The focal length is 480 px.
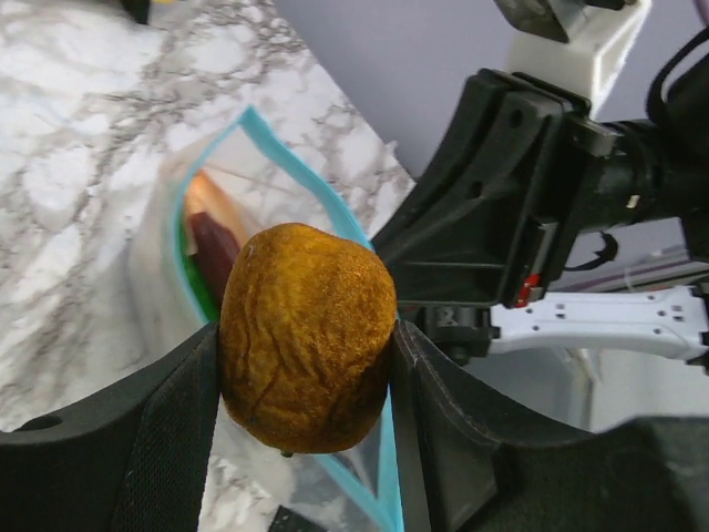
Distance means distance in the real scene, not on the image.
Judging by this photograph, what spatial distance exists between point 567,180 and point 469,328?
300mm

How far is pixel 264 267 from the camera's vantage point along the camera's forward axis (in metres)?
0.128

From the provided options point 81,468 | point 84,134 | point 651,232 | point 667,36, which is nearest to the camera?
point 81,468

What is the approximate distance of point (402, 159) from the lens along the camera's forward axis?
2.580 feet

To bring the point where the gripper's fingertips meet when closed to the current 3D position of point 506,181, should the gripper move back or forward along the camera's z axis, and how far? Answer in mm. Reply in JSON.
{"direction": "forward", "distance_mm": 63}

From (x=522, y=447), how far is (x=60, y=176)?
429 mm

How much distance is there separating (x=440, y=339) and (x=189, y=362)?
0.418m

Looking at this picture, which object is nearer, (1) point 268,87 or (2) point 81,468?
(2) point 81,468

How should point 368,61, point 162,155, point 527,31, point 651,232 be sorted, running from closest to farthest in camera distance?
point 527,31
point 162,155
point 368,61
point 651,232

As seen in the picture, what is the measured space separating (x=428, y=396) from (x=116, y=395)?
0.192 ft

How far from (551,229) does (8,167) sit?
384mm

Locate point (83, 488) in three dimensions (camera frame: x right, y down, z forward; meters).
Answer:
(-0.035, 0.028, 0.059)

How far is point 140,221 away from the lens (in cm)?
41.7

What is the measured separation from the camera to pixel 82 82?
0.413m

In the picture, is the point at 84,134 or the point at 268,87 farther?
the point at 268,87

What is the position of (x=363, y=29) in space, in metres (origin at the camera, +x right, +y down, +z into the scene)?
(0.012, -0.323, 0.658)

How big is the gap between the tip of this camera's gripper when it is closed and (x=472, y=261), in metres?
0.113

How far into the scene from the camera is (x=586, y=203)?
211mm

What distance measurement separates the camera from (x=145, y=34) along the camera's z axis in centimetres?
47.1

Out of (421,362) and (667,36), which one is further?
(667,36)

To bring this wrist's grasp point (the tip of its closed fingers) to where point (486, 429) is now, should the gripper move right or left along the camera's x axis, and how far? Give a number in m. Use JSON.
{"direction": "right", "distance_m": 0.033}

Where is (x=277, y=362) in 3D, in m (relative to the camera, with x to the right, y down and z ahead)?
(-0.020, 0.025, 0.121)

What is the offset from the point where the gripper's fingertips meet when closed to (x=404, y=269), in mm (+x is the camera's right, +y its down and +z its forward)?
(39, -18, 81)

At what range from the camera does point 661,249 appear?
735 mm

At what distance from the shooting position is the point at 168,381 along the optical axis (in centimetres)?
9.2

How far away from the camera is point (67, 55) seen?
40.8 centimetres

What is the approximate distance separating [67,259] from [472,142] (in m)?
0.321
